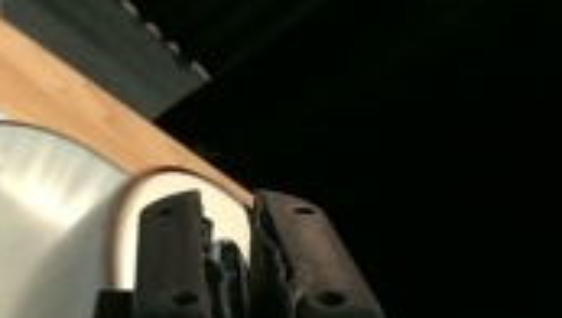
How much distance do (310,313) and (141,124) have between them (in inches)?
14.05

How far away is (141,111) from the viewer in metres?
2.07

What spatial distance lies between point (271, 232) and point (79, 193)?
143 mm

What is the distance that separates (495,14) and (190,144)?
2.069 ft

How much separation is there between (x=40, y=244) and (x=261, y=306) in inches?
5.45

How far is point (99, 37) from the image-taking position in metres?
2.11

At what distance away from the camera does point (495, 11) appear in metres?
1.32

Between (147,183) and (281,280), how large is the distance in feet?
0.23

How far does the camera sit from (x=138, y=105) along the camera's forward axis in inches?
81.66

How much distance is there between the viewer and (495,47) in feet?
4.42

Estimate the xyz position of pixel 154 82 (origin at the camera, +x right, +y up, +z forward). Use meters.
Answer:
(-0.419, 0.248, 2.305)

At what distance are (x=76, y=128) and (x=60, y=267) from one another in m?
0.22

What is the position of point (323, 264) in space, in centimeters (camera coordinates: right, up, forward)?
(0.5, -1.3, 8.9)

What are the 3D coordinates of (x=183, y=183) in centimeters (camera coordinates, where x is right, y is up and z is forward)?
(-2.3, -0.6, 16.7)

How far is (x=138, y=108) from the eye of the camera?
6.769ft

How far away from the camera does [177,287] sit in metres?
0.08

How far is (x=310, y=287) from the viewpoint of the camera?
0.08 m

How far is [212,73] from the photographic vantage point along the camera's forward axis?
2677 millimetres
